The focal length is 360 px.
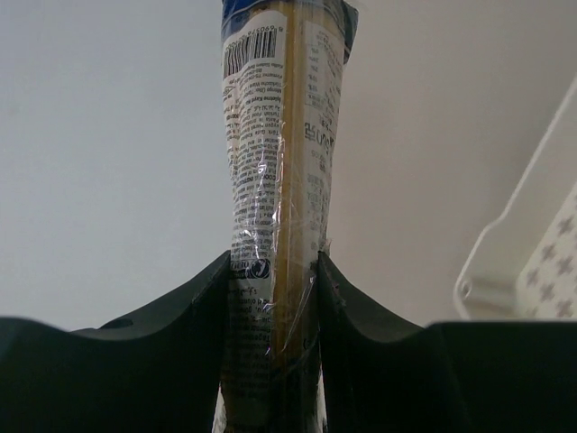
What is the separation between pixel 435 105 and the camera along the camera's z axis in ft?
1.31

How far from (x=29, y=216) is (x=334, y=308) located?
0.51 metres

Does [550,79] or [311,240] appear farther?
[550,79]

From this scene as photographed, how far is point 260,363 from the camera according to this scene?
0.12 metres

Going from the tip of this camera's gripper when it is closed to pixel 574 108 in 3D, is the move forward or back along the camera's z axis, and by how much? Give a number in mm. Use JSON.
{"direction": "forward", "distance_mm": 108}

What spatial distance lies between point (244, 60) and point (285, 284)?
0.11 m

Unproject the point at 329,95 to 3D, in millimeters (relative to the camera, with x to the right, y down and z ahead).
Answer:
(19, -59, 167)

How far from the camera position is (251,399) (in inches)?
4.75

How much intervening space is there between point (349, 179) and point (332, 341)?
32.5 cm

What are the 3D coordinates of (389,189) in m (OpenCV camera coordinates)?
(0.115, -0.034, 0.400)

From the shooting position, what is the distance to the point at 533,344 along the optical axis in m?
0.03

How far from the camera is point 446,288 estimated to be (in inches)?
15.73

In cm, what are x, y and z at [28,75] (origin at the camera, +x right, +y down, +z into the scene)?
(-34.0, -18.9, 45.8)

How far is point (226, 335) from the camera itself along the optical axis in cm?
13.0

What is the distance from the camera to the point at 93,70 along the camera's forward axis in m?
0.45

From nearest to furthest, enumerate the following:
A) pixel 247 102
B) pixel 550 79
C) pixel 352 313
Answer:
pixel 352 313 < pixel 247 102 < pixel 550 79

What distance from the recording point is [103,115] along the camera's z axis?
45.4 cm

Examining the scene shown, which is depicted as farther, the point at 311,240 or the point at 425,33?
the point at 425,33

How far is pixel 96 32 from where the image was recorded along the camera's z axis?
0.45 m

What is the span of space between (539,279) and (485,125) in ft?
0.63

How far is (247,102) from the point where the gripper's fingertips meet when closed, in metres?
0.07

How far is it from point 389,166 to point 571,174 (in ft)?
0.55

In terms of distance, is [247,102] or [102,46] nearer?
[247,102]

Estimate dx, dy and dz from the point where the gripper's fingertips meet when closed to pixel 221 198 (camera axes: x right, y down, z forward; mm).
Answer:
(-79, -44, 300)

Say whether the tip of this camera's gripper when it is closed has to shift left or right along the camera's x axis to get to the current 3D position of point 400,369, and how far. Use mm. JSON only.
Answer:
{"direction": "right", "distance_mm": 21}

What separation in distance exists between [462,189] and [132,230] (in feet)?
1.33

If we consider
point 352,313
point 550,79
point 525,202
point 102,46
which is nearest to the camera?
point 352,313
